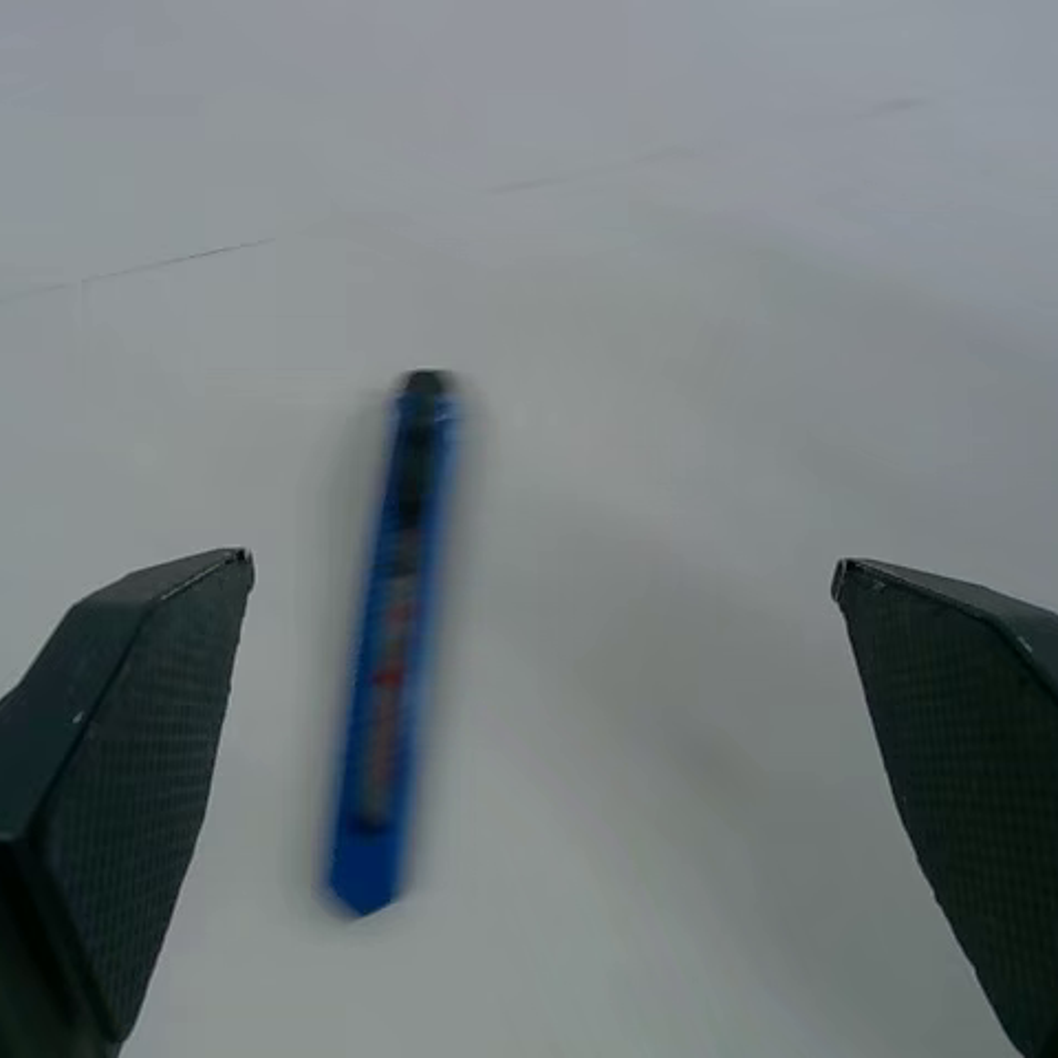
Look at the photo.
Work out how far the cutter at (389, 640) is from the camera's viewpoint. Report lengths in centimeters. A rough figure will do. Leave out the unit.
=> 19
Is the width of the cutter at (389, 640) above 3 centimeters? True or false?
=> False.
